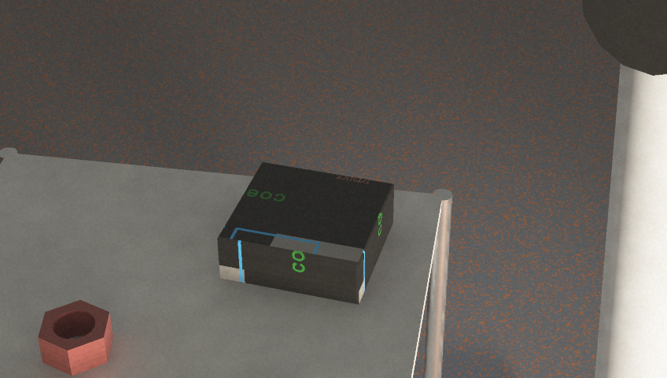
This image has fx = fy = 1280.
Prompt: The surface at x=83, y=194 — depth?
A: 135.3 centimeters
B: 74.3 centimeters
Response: B

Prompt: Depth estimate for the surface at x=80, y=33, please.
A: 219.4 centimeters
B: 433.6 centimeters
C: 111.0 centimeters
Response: A

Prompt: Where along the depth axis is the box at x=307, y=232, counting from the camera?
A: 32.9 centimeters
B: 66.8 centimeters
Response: B

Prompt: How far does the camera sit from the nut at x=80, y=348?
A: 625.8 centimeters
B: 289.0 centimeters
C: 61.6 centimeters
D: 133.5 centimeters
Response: C

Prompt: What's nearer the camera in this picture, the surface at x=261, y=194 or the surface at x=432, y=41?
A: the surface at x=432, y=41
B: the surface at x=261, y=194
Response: B

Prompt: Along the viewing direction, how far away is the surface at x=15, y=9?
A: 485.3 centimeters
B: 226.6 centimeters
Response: B

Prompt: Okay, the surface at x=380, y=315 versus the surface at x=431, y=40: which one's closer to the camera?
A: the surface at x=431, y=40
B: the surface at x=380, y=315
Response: B

